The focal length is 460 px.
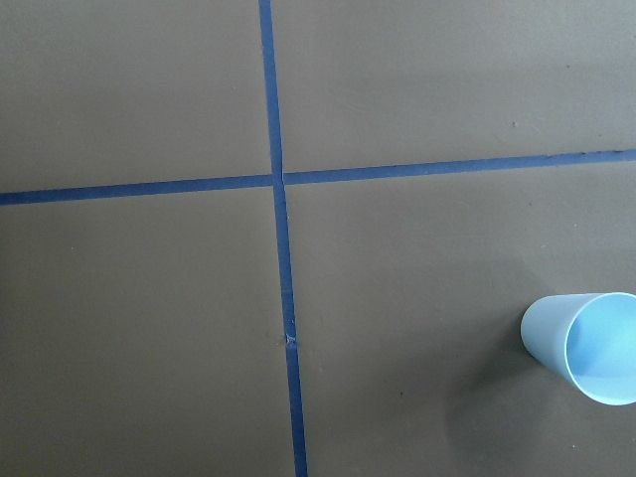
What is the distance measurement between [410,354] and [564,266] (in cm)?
15.2

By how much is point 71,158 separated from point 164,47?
0.117 meters

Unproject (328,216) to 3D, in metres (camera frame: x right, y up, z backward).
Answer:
(0.008, 0.021, -0.381)

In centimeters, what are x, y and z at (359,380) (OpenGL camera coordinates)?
(3.3, -11.4, -37.9)

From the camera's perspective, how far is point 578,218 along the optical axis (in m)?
0.395

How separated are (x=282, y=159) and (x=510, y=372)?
0.854 feet

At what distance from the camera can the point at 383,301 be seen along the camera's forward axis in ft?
1.254

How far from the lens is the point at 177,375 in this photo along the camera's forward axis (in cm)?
36.9

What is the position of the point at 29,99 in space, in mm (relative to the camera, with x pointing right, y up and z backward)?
(-231, 113, -367)

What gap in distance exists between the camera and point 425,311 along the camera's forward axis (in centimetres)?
38.4

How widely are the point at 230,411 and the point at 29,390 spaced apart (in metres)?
0.158

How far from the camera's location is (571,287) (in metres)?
0.394

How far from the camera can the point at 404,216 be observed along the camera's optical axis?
0.385 metres

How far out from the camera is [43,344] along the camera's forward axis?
14.28 inches

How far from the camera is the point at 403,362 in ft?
1.253

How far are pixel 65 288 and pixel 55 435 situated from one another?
0.116 meters

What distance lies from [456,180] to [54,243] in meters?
0.331

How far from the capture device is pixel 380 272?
1.256 ft
